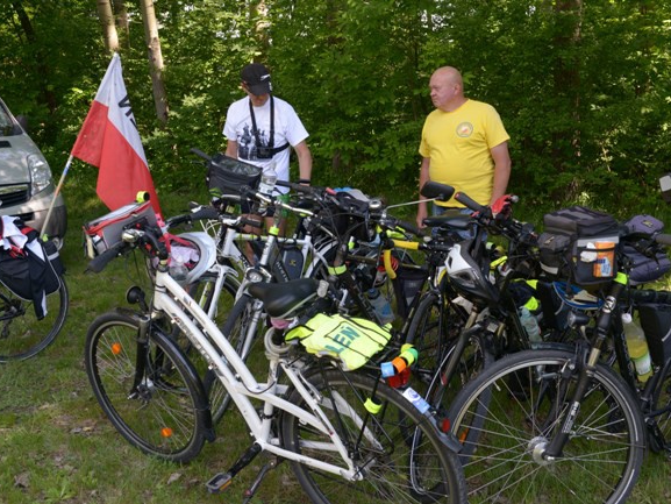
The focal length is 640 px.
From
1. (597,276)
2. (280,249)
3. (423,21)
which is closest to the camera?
(597,276)

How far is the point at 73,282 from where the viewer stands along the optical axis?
6.21 meters

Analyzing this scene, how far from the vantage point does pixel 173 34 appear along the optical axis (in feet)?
37.7

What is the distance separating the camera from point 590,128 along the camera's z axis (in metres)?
6.63

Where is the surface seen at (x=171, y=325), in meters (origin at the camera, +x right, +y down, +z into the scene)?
(-0.86, 0.38, 3.34)

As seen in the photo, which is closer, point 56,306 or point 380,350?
point 380,350

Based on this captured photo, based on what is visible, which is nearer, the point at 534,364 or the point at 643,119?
the point at 534,364

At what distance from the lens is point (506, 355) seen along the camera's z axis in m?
2.73

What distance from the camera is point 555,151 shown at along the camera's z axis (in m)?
7.10

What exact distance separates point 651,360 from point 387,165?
4.45 metres

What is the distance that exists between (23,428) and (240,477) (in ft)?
4.65

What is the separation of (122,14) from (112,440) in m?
10.1

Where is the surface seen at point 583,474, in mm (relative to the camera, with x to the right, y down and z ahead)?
(1142, 1024, 2914)

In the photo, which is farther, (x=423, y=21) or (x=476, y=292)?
(x=423, y=21)

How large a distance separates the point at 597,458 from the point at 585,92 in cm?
486

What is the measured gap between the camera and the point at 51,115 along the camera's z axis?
1109 cm

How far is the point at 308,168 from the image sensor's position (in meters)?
4.88

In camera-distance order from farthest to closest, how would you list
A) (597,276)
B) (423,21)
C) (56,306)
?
(423,21) → (56,306) → (597,276)

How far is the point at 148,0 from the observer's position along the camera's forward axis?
359 inches

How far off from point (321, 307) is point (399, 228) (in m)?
1.00

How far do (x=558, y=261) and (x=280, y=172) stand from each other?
9.39 feet

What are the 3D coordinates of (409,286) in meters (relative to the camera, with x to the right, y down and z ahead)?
(0.45, 0.21, 3.80)

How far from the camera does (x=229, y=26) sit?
33.7 ft
